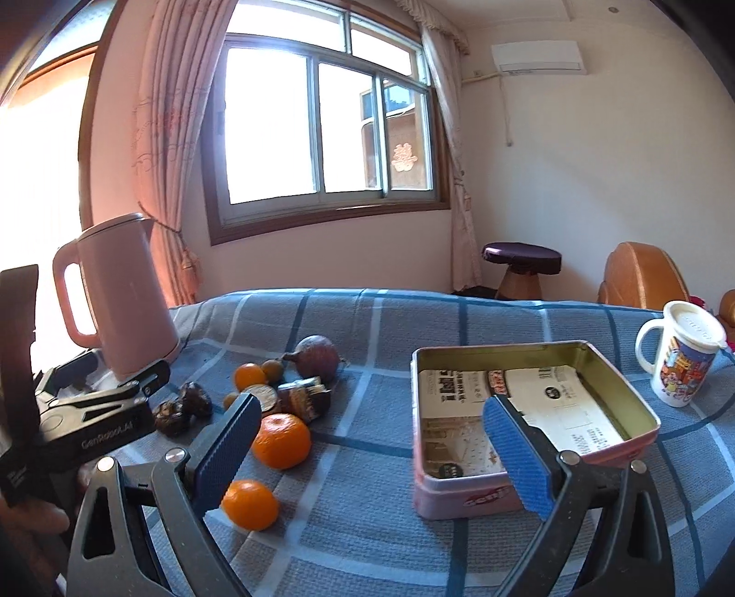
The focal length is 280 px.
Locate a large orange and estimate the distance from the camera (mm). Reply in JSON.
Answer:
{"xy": [280, 441], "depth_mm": 181}

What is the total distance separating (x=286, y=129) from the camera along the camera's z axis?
1156mm

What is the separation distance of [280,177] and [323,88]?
64.1 cm

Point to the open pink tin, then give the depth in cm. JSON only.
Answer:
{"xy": [458, 496], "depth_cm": 13.1}

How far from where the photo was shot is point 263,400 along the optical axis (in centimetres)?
22.7

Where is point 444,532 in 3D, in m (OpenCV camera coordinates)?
(0.047, 0.138, 0.136)

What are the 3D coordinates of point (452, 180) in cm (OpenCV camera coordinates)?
(67.8, -112.2, 206.7)

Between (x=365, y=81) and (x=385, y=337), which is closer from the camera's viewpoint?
(x=385, y=337)

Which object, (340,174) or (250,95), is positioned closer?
(250,95)

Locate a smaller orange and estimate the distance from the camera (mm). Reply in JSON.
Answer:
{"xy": [251, 505], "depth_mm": 133}

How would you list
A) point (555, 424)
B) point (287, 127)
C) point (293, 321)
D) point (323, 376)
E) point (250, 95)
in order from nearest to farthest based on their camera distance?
point (555, 424), point (323, 376), point (293, 321), point (250, 95), point (287, 127)

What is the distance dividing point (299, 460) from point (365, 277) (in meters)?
1.521

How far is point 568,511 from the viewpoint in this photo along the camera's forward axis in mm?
43

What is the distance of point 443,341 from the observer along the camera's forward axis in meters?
0.316

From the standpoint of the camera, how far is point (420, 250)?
1995 millimetres

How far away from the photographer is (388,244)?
68.87 inches

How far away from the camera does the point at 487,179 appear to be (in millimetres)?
2108

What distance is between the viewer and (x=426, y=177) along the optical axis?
202.4 centimetres

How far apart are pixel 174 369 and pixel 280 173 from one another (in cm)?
119.9

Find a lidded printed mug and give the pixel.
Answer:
(685, 358)

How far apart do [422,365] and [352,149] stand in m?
1.616
